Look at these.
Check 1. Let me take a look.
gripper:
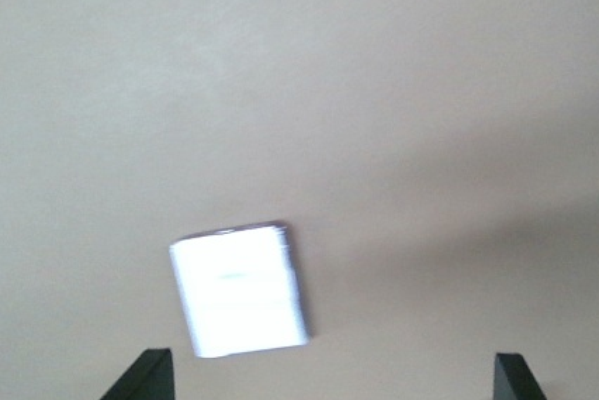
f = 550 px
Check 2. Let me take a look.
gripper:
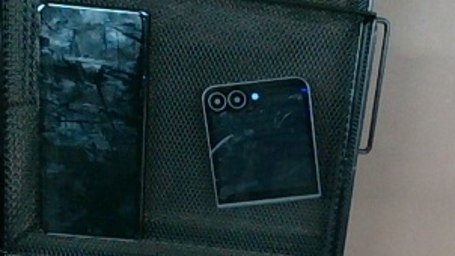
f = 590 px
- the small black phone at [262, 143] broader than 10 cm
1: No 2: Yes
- 1
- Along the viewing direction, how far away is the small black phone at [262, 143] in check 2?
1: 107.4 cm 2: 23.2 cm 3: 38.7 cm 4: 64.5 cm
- 3
